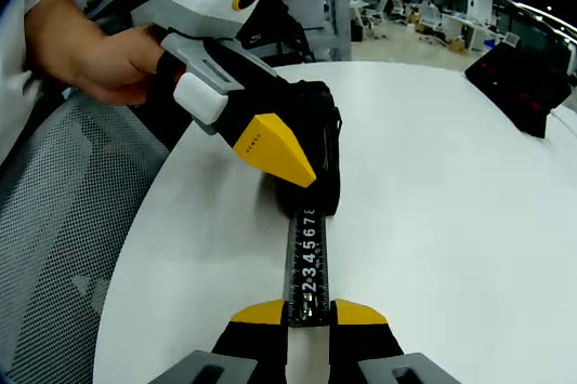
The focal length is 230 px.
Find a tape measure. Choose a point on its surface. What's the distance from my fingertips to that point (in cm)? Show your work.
Where the fingertips would meet: pixel (316, 292), depth ~ 12.5 cm
Tape measure: pixel (307, 256), depth ~ 12.9 cm
Ahead = object depth - fingertip depth = 12.9 - 12.5 = 0.4 cm
Right of the fingertips ~ -0.5 cm
Down from the fingertips ~ -2.2 cm
Distance = sqrt(ahead**2 + right**2 + down**2) = sqrt(0.4**2 + (-0.5)**2 + (-2.2)**2) = 2.3 cm
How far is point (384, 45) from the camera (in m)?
2.710
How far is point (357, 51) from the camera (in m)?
2.545
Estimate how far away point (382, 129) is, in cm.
25.0
